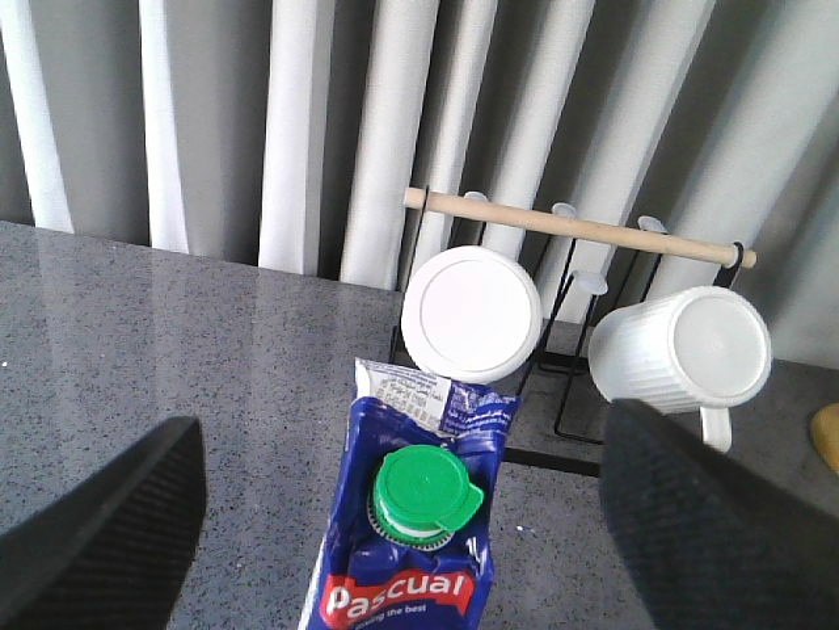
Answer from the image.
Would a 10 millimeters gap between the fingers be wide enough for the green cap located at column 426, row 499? nope
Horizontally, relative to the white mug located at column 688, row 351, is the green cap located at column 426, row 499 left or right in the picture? left
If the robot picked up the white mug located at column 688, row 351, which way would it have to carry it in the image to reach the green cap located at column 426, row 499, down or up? down
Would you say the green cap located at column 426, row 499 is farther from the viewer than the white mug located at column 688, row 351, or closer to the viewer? closer
